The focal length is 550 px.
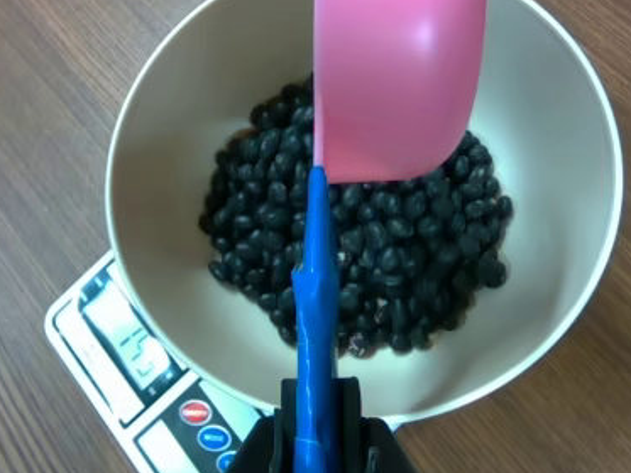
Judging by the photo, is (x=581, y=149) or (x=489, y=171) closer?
(x=581, y=149)

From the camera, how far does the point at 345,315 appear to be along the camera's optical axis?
0.22m

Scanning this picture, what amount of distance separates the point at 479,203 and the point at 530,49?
0.06 metres

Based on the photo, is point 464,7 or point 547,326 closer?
point 464,7

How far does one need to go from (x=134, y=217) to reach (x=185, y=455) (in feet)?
0.37

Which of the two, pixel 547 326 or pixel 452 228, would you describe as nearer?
pixel 547 326

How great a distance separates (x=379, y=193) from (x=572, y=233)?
0.242ft

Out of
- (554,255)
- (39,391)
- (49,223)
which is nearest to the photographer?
(554,255)

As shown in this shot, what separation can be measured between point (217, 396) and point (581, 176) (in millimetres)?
173

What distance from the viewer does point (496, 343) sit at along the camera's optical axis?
187mm

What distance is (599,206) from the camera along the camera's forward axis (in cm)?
17.0

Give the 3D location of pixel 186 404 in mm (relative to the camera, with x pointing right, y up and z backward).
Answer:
(-58, -76, -247)

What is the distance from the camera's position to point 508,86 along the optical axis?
21.2cm

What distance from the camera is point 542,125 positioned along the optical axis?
20.3 cm

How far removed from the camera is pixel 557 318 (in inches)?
6.32

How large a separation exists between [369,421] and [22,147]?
0.998 feet

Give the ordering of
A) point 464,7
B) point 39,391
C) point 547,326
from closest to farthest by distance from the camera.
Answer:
1. point 464,7
2. point 547,326
3. point 39,391

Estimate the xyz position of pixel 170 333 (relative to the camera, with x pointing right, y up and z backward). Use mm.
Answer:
(-46, -31, -175)

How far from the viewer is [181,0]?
1.099 feet

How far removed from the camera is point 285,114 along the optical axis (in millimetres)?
238

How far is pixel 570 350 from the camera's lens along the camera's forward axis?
24.9cm

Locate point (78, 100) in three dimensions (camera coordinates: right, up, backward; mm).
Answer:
(-139, 80, -324)

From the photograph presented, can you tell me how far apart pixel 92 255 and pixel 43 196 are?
0.160 ft
